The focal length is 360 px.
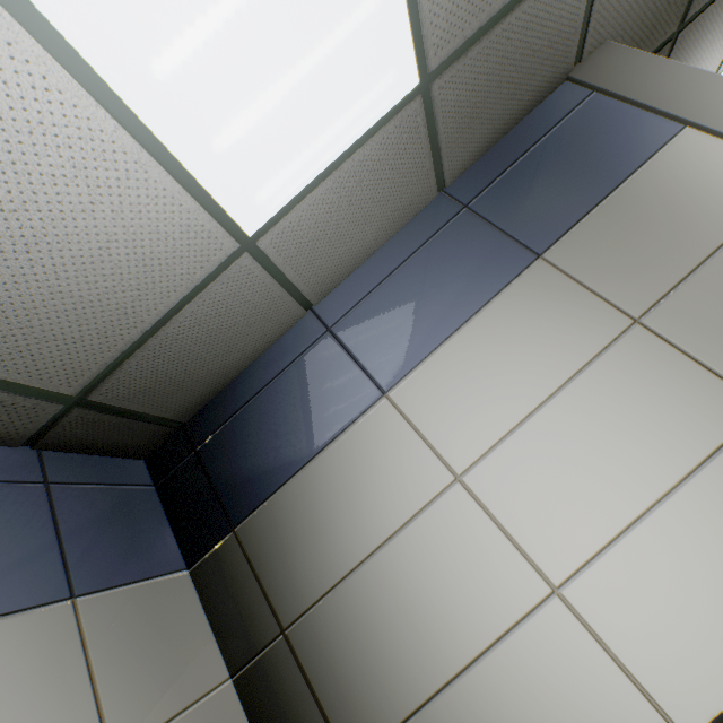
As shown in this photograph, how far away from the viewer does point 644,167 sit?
1726mm

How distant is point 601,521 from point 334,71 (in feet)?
6.17

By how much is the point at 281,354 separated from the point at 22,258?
1137 mm

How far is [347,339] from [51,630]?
5.11ft

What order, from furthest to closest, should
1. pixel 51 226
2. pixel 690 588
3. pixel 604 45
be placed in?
pixel 604 45
pixel 690 588
pixel 51 226

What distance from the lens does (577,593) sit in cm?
129

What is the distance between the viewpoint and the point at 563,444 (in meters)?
1.45

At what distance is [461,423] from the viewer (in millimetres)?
1605

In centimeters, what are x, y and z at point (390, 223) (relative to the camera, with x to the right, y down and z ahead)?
(16, -75, 197)

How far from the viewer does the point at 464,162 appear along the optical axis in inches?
78.5

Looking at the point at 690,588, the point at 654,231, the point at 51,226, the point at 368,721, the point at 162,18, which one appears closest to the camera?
the point at 162,18

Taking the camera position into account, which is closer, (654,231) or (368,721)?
(368,721)

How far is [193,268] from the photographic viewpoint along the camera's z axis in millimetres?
1452

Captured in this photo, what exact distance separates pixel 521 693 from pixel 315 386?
4.72 ft

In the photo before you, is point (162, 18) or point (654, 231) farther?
point (654, 231)

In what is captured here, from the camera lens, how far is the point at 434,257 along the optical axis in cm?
193

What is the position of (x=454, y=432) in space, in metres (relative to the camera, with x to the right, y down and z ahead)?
(0.41, 0.31, 1.60)

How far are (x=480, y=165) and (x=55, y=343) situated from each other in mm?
2185

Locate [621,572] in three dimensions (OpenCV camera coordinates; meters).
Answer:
(0.91, 0.74, 1.27)

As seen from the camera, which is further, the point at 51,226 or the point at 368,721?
the point at 368,721

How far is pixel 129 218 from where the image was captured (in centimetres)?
119

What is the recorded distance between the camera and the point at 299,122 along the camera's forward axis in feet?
4.30

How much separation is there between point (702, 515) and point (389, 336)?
137 centimetres
